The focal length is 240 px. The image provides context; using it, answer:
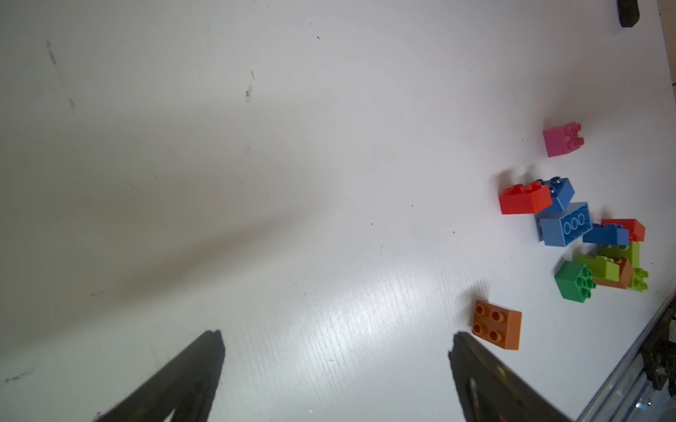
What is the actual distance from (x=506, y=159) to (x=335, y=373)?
26.7 cm

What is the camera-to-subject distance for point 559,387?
28.3 centimetres

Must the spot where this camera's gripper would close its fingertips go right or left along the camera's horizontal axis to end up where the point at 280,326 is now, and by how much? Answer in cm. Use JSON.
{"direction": "left", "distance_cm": 3.9}

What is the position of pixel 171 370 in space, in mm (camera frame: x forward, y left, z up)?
(72, 50, -46)

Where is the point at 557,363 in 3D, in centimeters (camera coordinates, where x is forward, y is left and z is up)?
(28.3, -26.6, -17.3)

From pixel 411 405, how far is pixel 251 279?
6.75 inches

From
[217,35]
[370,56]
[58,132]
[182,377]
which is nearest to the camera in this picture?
[182,377]

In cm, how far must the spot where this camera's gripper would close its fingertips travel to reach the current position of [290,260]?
8.1

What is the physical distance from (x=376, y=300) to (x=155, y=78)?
0.207 meters

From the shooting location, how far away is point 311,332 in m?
0.171

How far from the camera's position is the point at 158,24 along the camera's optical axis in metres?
0.143

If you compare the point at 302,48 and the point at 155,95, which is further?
the point at 302,48

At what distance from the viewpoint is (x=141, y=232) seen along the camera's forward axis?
136 millimetres

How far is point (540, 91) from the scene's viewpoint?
0.291 metres

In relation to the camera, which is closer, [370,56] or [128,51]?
[128,51]

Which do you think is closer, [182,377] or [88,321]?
[182,377]

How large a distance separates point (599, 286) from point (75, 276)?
54.8cm

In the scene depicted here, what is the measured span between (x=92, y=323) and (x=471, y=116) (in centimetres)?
32.8

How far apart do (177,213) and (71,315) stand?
0.068 metres

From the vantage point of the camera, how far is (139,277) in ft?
0.442

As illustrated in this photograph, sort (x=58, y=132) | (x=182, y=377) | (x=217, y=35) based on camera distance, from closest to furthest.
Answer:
1. (x=182, y=377)
2. (x=58, y=132)
3. (x=217, y=35)

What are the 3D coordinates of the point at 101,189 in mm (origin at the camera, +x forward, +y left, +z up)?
(130, 130, 11)

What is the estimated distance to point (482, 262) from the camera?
0.789ft

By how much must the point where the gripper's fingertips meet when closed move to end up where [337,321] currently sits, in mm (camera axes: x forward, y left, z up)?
(83, 0, -29)

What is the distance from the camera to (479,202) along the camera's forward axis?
242mm

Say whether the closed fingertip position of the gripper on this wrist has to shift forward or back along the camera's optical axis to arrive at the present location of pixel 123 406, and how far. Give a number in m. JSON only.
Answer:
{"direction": "back", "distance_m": 0.036}

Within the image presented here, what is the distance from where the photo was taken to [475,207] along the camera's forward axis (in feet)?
0.784
